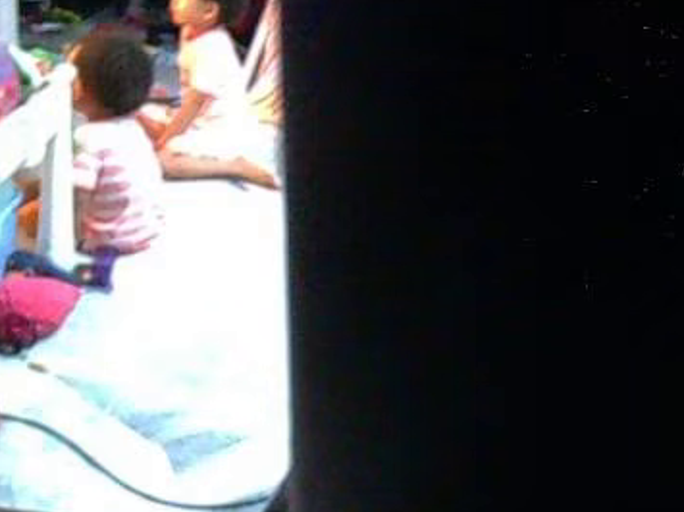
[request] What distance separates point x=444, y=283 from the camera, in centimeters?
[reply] Its depth is about 5.7 cm.
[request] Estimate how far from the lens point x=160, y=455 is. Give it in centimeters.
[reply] 116.6 cm.
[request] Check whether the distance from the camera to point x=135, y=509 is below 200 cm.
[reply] yes
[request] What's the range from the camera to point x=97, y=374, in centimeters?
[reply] Roughly 130.8 cm.
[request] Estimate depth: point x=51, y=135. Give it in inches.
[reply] 54.0 in.
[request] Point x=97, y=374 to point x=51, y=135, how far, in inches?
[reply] They're about 16.3 in apart.
